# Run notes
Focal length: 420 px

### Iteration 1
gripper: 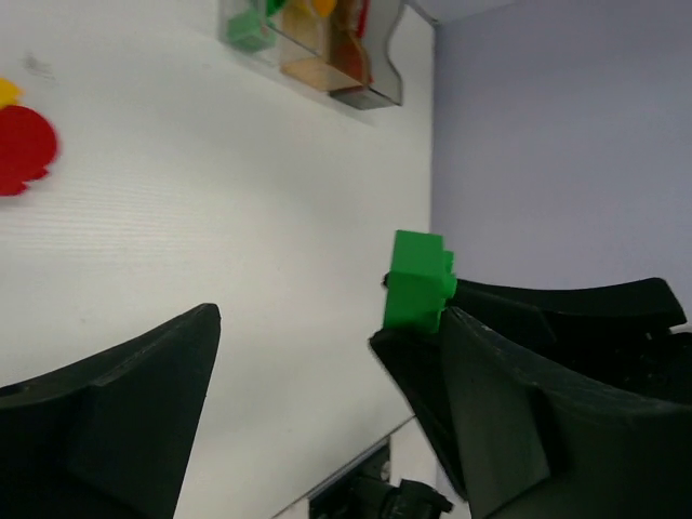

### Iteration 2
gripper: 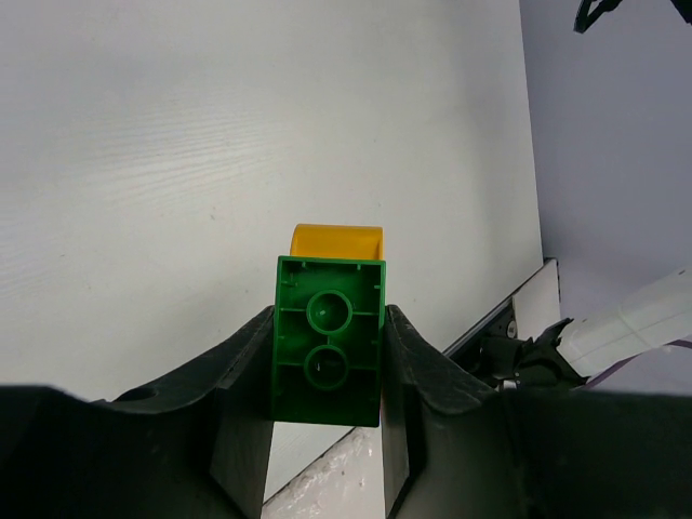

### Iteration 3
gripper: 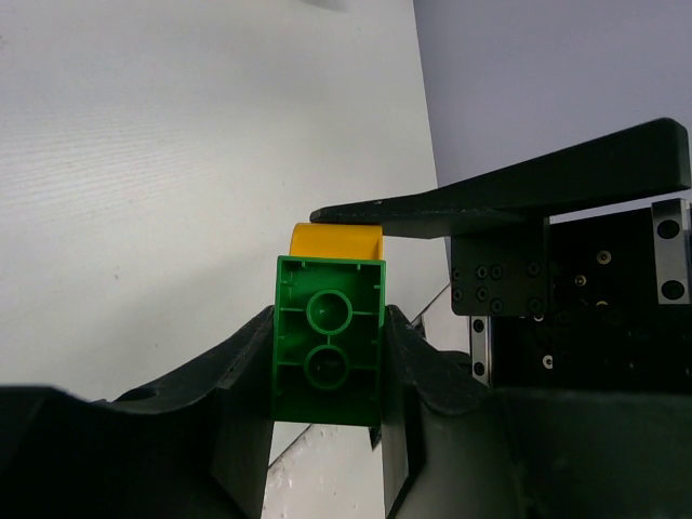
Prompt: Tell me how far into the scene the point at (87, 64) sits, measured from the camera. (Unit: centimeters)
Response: 30.4 centimeters

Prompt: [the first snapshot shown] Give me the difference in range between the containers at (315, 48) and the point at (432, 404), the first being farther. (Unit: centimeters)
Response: 25.9 centimeters

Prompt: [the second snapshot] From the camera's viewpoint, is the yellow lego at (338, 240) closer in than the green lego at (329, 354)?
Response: no

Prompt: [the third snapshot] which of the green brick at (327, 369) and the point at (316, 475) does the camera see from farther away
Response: the point at (316, 475)

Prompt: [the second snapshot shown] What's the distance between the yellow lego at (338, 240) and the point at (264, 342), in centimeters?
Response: 5.1 centimeters

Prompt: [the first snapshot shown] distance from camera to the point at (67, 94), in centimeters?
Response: 29.1 centimeters

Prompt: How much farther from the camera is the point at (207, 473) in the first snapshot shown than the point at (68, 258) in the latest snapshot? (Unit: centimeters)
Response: 10.5 centimeters

